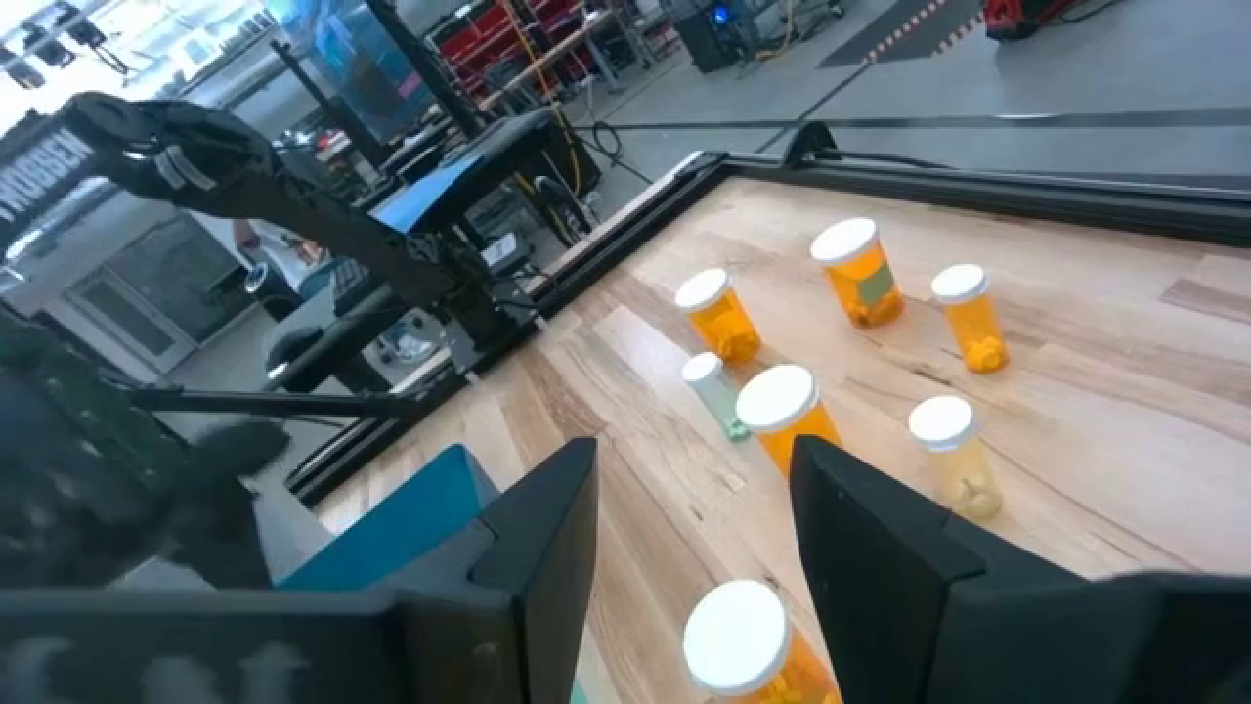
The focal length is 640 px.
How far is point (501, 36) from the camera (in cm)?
510.1
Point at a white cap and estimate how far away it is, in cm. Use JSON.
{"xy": [735, 638], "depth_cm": 25.2}
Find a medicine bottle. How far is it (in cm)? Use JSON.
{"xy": [706, 300], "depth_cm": 47.6}
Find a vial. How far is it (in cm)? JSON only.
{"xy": [845, 251], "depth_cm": 41.6}
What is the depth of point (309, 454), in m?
0.855
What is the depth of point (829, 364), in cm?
44.8
